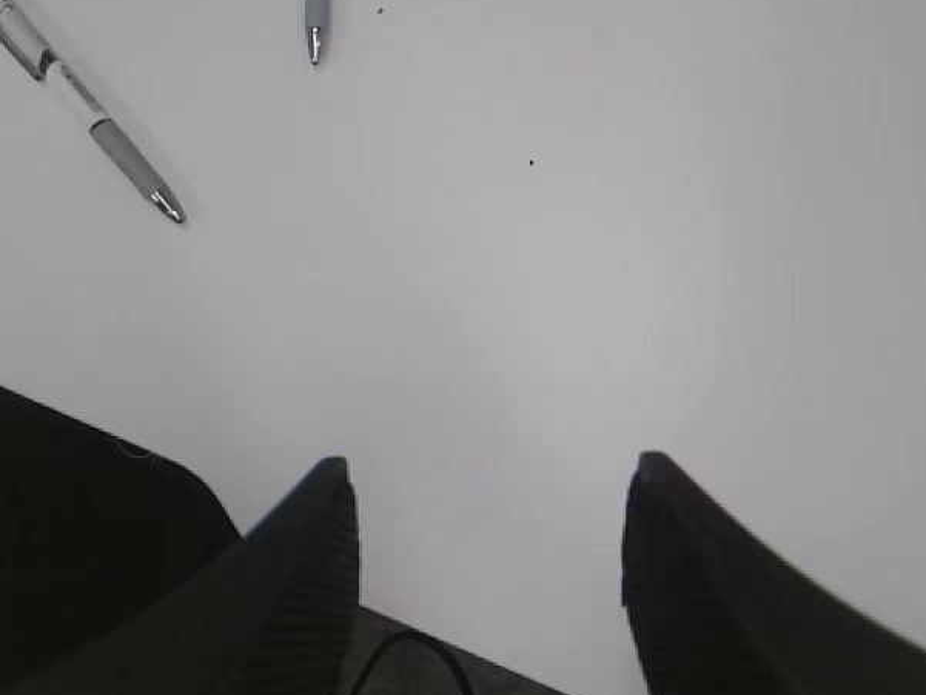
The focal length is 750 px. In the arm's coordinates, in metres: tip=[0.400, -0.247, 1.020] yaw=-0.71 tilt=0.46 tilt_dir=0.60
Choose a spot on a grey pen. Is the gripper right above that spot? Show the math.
Grey pen: pixel (22, 39)
Going straight down, the gripper lands at: (416, 380)
Error right in the picture ≈ -0.176 m
Error up in the picture ≈ 0.156 m
Picture right, in the arm's axes = (cos(yaw), sin(yaw)) = (cos(-0.71), sin(-0.71)) = (0.758, -0.652)
Picture up, in the arm's axes = (-sin(yaw), cos(yaw)) = (0.652, 0.758)
Move = error right × picture right + error up × picture up = -0.176 × (0.758, -0.652) + 0.156 × (0.652, 0.758) = (-0.032, 0.233) m
Goal = tip + move = (0.400, -0.247) + (-0.032, 0.233) = (0.368, -0.014) m
Distance to move = √((-0.032)² + 0.233²) = 0.235 m
Lined up (within 0.02 m)? 0.235 ≥ 0.02, so no
